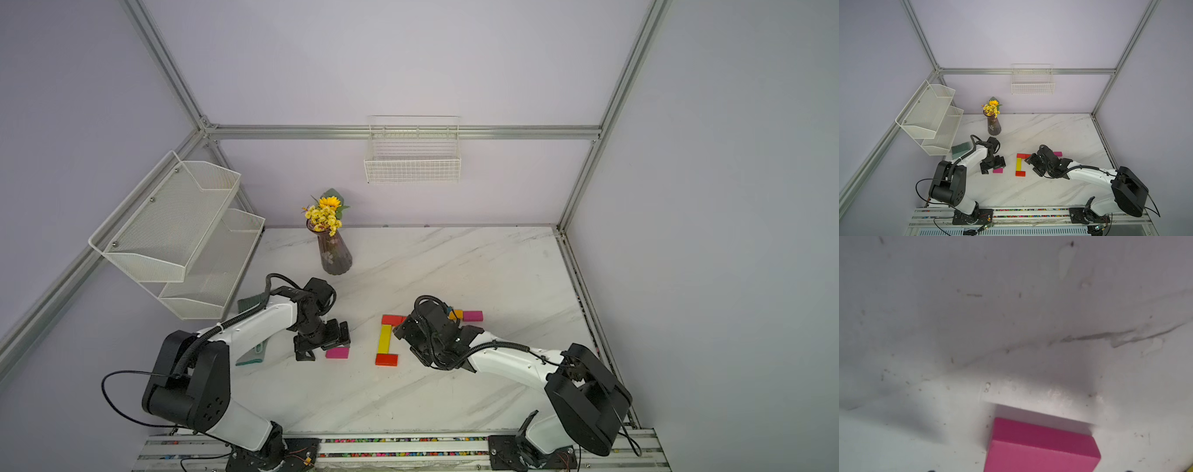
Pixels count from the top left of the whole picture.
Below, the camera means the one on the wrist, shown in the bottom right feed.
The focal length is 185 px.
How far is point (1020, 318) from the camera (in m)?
0.077
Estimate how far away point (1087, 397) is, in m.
0.099
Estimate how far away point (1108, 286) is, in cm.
7.4
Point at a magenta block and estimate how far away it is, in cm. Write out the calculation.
Pixel: (1039, 457)
Edge pixels: (988, 445), (1096, 466)
Apparent size = sqrt((1096 - 988)^2 + (466 - 445)^2) = 110 px
Real size: about 6.0 cm
Distance from the camera = focal length * real size / apparent size = 185 * 6.0 / 110 = 10.1 cm
